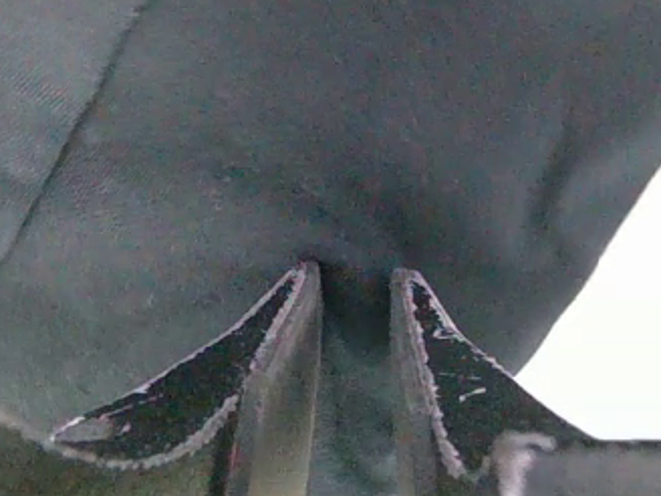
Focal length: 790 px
[request] What is the depth value of the surface at (244, 35) (inches)? Leave out the unit.
[reply] 5.5
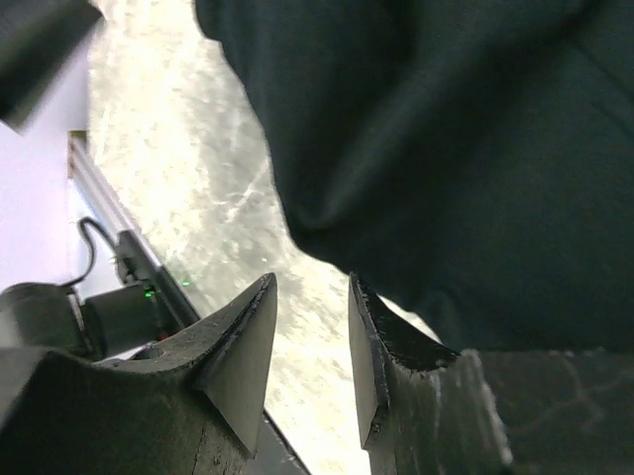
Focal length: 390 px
[request] What is the depth value of the surface at (82, 353) (inches)? Leave out the unit.
[reply] 12.8
